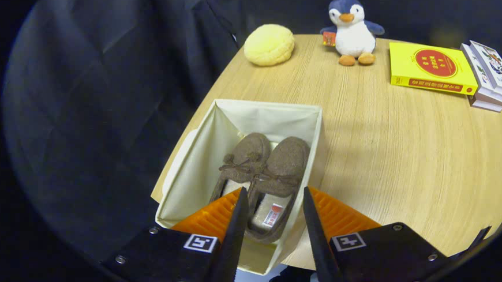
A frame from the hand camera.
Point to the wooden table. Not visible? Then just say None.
(407, 158)
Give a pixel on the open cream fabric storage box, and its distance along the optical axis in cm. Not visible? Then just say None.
(199, 153), 30.3 centimeters
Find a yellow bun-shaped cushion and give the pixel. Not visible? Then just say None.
(269, 45)
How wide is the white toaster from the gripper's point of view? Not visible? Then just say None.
None
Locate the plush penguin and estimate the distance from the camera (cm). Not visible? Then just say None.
(353, 33), 44.9 centimeters
